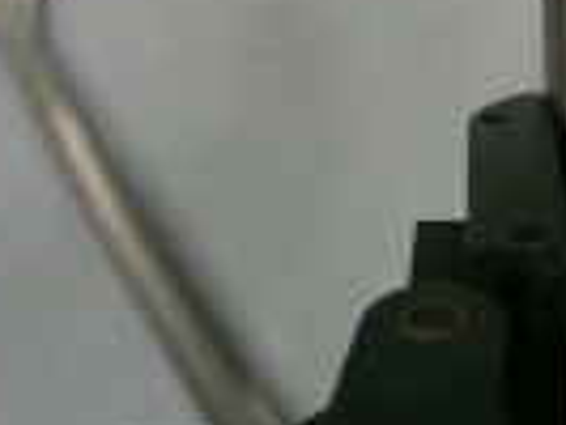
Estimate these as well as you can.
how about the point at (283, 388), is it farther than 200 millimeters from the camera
no

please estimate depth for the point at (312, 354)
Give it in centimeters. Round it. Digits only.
15

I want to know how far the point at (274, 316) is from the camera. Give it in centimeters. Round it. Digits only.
15

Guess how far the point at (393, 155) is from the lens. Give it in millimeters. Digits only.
148

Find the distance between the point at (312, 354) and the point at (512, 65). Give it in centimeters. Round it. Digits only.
6

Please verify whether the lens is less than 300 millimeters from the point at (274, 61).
yes

